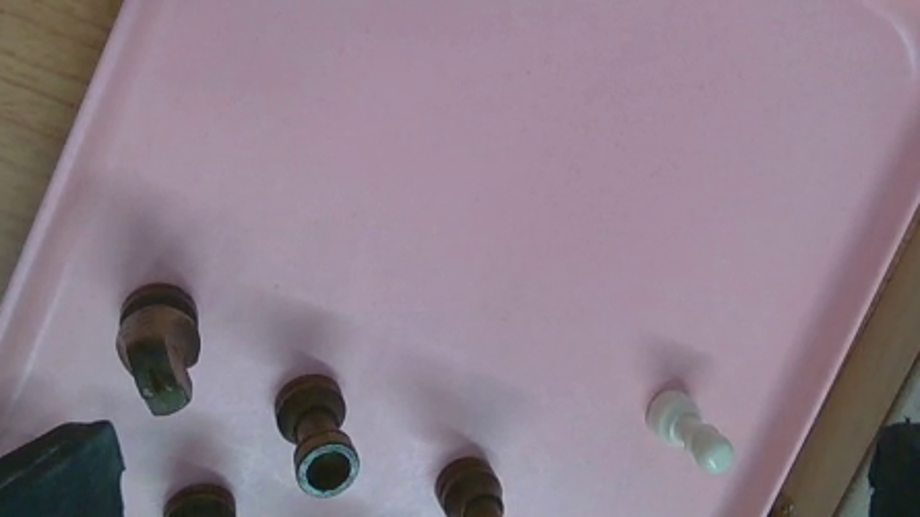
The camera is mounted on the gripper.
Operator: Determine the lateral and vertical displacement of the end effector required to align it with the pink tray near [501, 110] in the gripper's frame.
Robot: Right: 0.1 centimeters, then up: 0.2 centimeters
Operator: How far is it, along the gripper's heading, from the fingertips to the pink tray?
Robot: Around 12.1 centimeters
